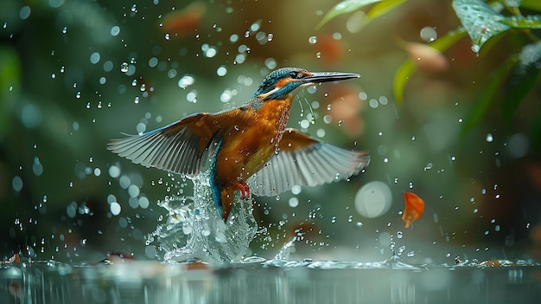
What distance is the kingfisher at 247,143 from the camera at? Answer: 66.7 cm.
